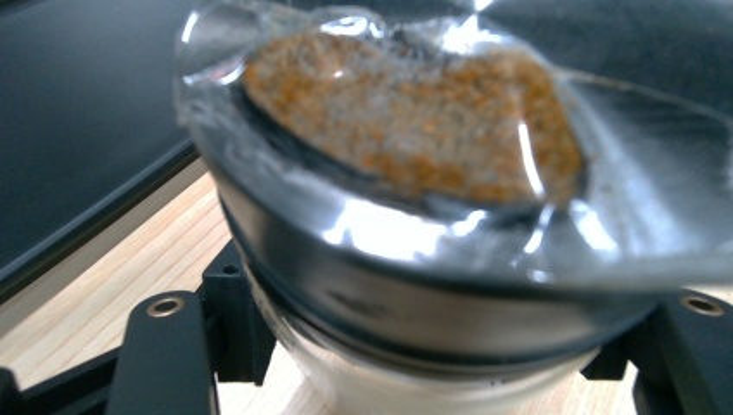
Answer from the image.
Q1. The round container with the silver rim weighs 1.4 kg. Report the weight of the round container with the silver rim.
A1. 1.4 kg

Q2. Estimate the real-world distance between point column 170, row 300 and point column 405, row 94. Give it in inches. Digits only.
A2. 6

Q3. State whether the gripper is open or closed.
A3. The gripper is open, with its fingers spread apart on either side of the container.

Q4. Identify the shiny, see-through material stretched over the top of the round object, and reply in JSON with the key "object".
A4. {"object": "clear plastic wrapping"}

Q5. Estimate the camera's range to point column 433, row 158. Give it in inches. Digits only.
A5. 7

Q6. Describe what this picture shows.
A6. A close-up view shows a round container with a silver rim between black gripper fingers, with a brown, speckled item in clear plastic on top and a light wood surface below.

